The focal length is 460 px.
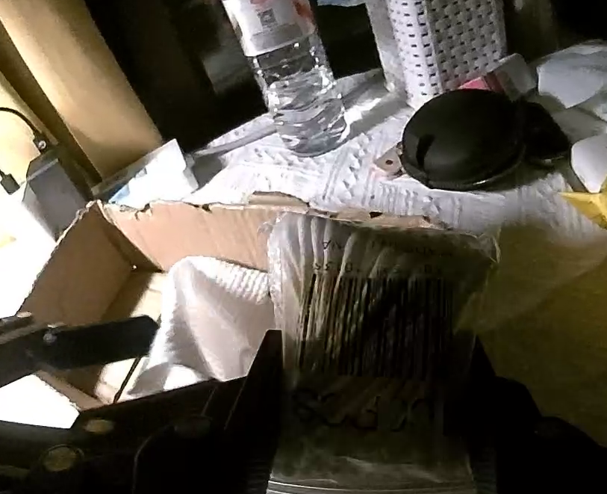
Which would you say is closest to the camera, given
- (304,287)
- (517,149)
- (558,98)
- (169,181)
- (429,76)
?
(304,287)

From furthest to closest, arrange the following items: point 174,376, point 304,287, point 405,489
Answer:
point 174,376, point 304,287, point 405,489

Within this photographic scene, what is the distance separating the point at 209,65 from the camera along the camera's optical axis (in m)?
0.470

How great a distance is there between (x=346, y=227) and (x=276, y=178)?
0.268 m

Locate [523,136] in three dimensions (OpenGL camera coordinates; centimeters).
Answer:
(14.6, 7.4, -27.6)

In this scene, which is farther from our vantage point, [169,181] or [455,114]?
[169,181]

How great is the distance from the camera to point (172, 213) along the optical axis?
10.80 inches

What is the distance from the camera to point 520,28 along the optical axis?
359mm

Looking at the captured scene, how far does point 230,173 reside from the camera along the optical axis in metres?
0.416

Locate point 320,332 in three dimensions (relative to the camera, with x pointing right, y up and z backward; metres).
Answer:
(0.004, -0.021, -0.110)

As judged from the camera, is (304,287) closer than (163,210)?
Yes

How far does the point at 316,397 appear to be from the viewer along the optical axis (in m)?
0.102

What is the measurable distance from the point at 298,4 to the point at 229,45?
188 mm

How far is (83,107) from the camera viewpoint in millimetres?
374

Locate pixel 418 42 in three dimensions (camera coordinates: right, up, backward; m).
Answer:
(0.088, 0.162, -0.331)

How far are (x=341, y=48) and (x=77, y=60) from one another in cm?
29.5

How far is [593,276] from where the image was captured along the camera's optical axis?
220 mm

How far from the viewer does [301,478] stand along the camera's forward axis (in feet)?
0.324

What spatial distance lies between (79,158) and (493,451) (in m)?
0.449

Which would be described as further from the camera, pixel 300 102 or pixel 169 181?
pixel 169 181

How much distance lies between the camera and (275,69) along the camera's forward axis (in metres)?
0.336

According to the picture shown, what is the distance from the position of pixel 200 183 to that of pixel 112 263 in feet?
0.413

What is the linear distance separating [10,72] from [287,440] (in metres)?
0.398
